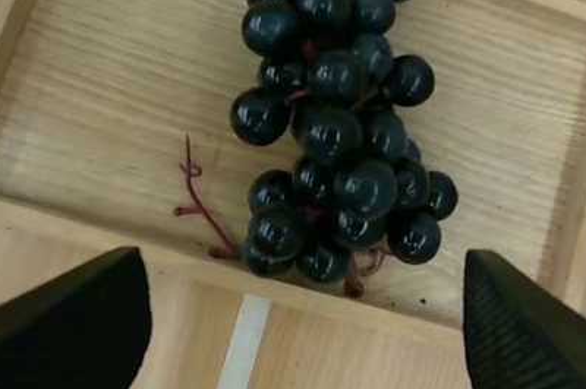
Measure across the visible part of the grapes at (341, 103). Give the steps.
Real size ≈ 7.6 cm
Edges: (231, 113), (428, 96)
Size in pixels = √((428 - 231)² + (113 - 96)²) = 198 px
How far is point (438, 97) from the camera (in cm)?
25.5
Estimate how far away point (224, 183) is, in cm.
23.7
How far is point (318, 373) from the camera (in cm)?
23.9
